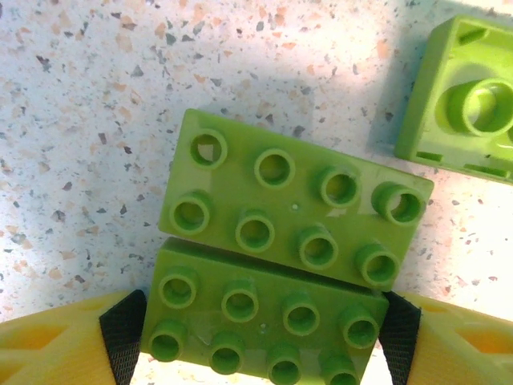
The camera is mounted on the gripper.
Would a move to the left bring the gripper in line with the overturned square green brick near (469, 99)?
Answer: No.
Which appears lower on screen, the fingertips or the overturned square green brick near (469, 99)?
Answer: The fingertips.
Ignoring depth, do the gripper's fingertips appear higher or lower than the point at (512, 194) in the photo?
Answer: Lower.
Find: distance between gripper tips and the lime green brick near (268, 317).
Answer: About 13 mm.
